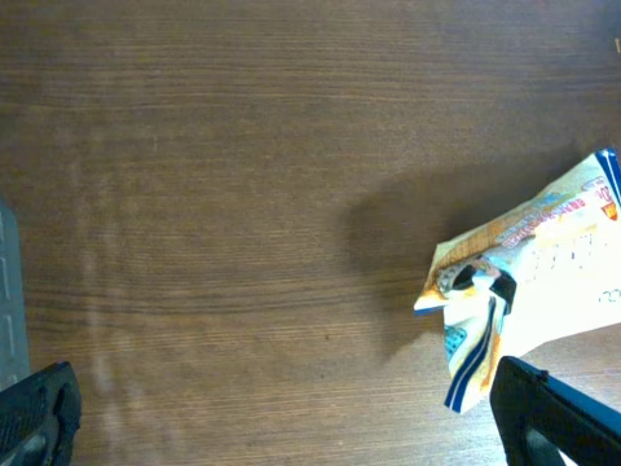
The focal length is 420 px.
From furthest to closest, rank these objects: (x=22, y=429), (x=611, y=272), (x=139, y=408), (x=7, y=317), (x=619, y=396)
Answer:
(x=619, y=396)
(x=611, y=272)
(x=139, y=408)
(x=7, y=317)
(x=22, y=429)

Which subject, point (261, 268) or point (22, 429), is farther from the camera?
point (261, 268)

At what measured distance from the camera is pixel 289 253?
327mm

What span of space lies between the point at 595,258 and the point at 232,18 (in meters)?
0.336

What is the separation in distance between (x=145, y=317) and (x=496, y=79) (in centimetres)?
35.0

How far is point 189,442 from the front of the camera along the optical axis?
0.988 ft

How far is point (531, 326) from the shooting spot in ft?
1.040

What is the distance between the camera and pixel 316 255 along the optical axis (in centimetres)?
33.0

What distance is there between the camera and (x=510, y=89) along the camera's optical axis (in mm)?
370

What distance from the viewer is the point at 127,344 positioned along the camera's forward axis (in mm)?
303

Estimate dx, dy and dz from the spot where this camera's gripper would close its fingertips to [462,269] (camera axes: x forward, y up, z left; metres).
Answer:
(0.175, 0.011, -0.102)

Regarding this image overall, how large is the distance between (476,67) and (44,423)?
39.2 centimetres

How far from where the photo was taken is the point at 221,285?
0.317 meters

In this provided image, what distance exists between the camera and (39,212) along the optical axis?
0.999ft

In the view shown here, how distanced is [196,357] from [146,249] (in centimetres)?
9.0

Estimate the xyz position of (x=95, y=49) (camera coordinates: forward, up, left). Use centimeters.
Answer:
(32.4, 14.6, 17.2)

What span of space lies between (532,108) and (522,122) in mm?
17

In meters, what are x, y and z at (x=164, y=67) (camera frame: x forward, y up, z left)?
(0.331, 0.133, 0.117)

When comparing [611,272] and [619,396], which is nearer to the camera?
[611,272]

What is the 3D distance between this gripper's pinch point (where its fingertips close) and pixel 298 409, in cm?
24.1

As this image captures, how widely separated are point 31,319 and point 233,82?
0.778 ft

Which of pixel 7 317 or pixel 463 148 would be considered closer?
pixel 7 317

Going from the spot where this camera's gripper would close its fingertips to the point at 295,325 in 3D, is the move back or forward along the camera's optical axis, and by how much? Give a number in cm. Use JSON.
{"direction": "forward", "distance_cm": 22.7}

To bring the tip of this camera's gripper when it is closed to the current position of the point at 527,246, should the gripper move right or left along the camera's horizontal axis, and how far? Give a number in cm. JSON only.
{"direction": "right", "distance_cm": 14.5}

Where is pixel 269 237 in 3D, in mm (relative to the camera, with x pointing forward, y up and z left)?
(327, -4, 32)

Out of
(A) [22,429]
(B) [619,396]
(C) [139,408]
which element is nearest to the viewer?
(A) [22,429]

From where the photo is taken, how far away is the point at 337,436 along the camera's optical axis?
316 millimetres
